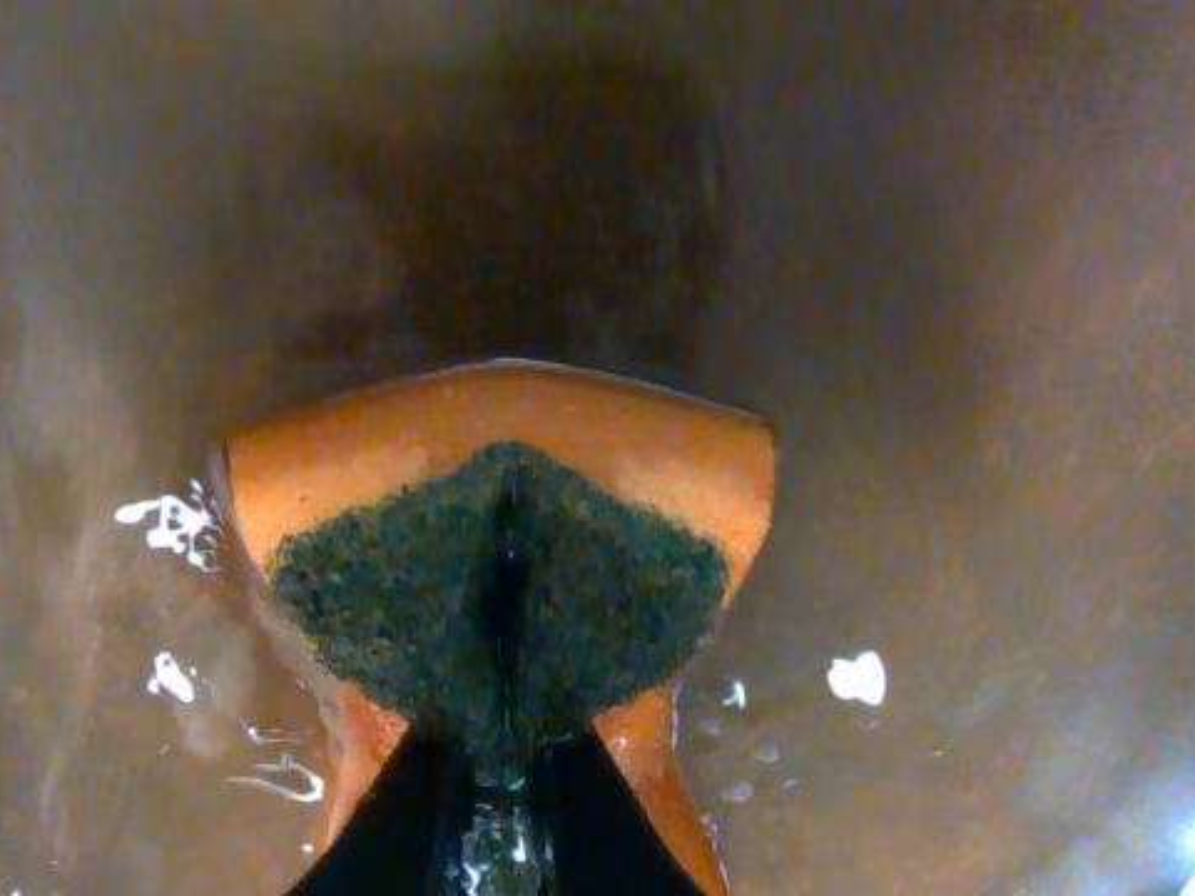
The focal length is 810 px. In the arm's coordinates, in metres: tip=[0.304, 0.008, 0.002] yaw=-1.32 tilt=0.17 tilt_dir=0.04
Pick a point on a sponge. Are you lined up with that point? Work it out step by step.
Sponge: at (501, 586)
Going straight down, the gripper lands at: (490, 687)
Offset right in the picture ≈ 0.000 m
Offset up in the picture ≈ 0.026 m
Picture right, in the arm's axes = (cos(yaw), sin(yaw)) = (cos(-1.32), sin(-1.32)) = (0.248, -0.969)
Picture up, in the arm's axes = (-sin(yaw), cos(yaw)) = (0.969, 0.248)
Move = offset right × picture right + offset up × picture up = 0.000 × (0.248, -0.969) + 0.026 × (0.969, 0.248) = (0.025, 0.006) m
Target = tip + move = (0.304, 0.008) + (0.025, 0.006) = (0.329, 0.014) m
Distance to move = √(0.025² + 0.006²) = 0.026 m
Lined up (within 0.02 m)? 0.026 ≥ 0.02, so no
